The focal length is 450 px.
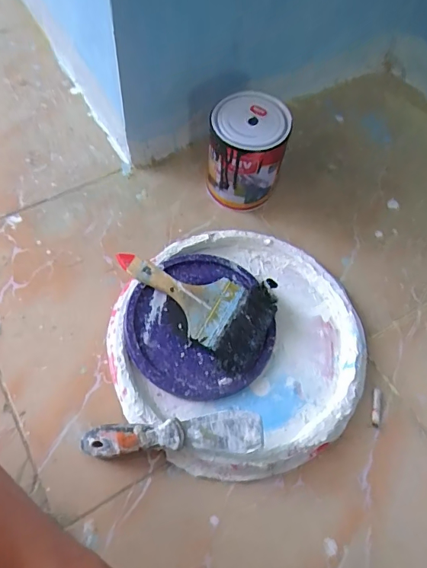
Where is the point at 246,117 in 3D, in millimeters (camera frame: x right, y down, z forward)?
(43, -217, 584)

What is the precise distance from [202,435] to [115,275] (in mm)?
252

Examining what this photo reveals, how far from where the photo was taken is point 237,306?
55.7 centimetres

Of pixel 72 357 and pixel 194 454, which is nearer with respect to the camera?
pixel 194 454

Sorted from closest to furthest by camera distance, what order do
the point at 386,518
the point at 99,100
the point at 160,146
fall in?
the point at 386,518 < the point at 160,146 < the point at 99,100

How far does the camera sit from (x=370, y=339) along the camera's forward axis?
0.588 meters

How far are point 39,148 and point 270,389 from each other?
498 millimetres

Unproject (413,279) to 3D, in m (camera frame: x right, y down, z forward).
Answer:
(0.280, -0.006, 0.627)

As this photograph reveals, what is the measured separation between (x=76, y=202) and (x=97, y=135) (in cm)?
14.4

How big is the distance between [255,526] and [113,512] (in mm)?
151

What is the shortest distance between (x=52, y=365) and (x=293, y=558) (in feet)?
1.128

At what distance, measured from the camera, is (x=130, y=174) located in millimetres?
690

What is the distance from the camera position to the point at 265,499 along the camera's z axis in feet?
1.603

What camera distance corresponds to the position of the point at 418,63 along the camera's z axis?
2.584 feet

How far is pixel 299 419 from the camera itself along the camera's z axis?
20.70 inches

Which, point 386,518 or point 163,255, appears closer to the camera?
point 386,518

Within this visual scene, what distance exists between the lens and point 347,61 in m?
0.803

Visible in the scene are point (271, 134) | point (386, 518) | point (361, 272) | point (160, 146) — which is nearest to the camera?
point (386, 518)

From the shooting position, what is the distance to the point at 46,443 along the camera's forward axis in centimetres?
50.1

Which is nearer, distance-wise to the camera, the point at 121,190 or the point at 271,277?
the point at 271,277

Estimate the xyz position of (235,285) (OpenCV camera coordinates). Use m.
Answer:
(0.028, 0.001, 0.571)

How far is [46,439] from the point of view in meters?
0.504

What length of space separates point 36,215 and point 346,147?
0.507 m
